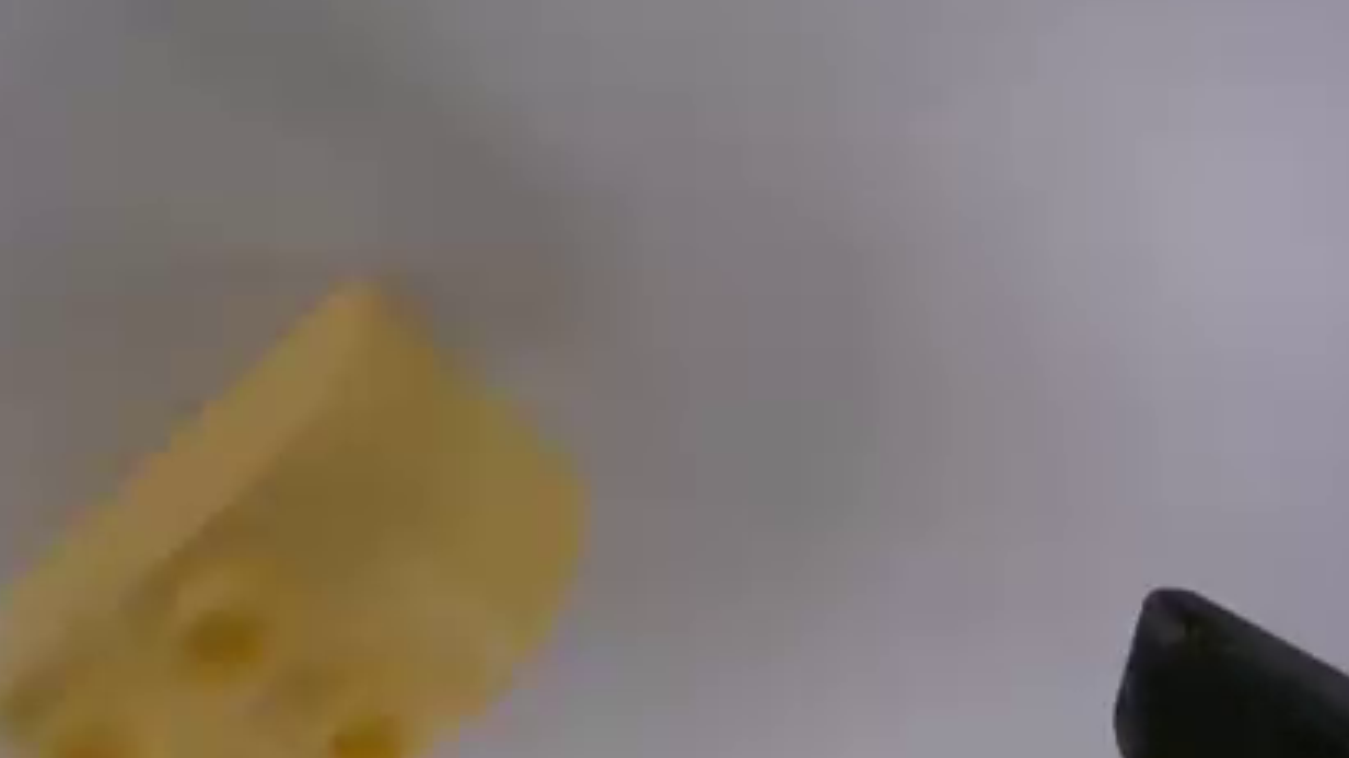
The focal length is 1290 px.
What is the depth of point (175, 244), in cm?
11.1
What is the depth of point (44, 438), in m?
0.12
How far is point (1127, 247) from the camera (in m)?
0.13
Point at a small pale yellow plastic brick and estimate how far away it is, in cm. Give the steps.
Pixel: (336, 566)
Edges: (146, 465), (423, 750)
Size in pixels = sqrt((423 - 146)^2 + (750 - 465)^2) = 397 px
Real size ≈ 3.4 cm
Depth = focal length * real size / size in pixels = 1290 * 3.4 / 397 = 11.0 cm
